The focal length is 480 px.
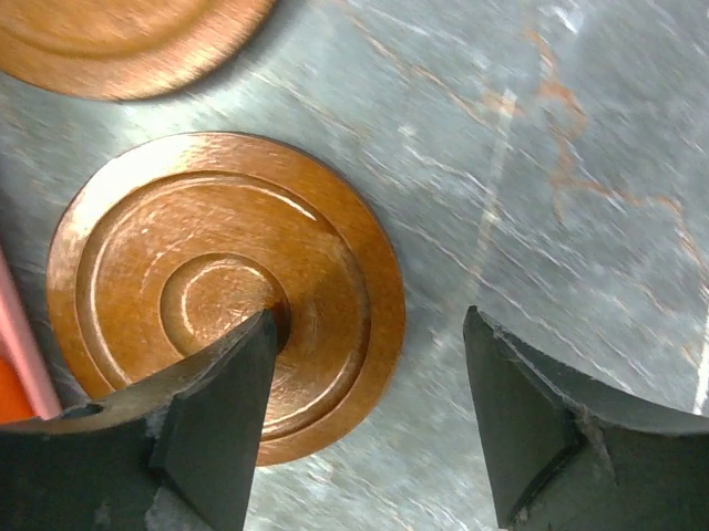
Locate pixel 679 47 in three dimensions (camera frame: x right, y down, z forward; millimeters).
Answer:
(90, -61, 128)

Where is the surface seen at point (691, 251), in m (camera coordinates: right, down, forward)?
(0.105, -0.004, 0.144)

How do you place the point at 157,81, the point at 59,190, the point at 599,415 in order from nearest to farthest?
the point at 599,415, the point at 157,81, the point at 59,190

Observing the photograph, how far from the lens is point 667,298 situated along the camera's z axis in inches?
5.86

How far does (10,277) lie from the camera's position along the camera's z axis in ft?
0.500

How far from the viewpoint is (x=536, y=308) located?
152mm

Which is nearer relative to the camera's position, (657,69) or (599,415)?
(599,415)

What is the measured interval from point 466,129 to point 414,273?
4.6cm

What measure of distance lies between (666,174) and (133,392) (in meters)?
0.150

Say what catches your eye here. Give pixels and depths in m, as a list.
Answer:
- coaster [185,253]: 0.148 m

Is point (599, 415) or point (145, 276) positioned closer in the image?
point (599, 415)

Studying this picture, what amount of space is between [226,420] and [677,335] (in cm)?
14.3

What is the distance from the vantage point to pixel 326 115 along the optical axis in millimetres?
139

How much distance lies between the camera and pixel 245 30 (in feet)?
0.405

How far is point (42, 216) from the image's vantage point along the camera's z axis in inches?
6.02

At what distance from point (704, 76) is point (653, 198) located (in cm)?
3.6

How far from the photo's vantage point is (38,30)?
5.05 inches

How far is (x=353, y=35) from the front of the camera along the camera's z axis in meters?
0.133
